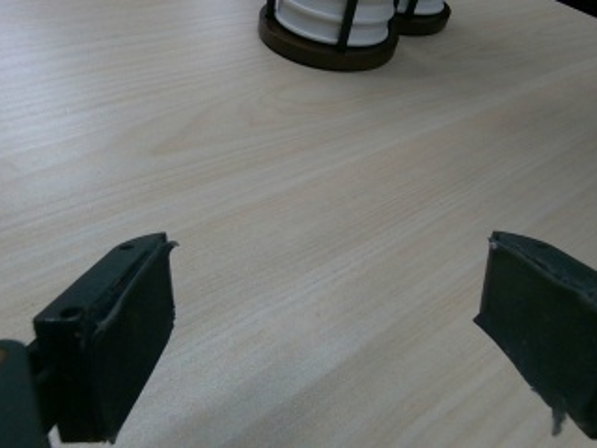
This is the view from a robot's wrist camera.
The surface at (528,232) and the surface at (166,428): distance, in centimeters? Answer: approx. 18.3 centimeters
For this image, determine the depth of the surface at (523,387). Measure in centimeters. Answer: approx. 14.5 centimeters
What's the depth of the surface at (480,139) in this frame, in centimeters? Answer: approx. 25.3 centimeters
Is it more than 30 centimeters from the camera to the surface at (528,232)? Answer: nope
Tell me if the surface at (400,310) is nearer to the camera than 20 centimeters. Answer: yep
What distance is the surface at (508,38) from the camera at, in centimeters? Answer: approx. 37.8 centimeters
